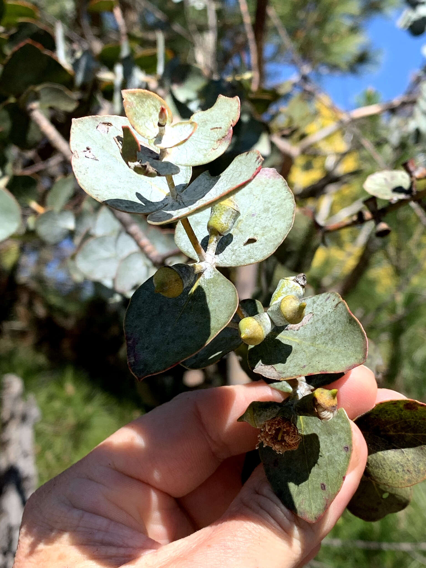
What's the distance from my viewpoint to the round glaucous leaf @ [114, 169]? That's 19.1 centimeters.
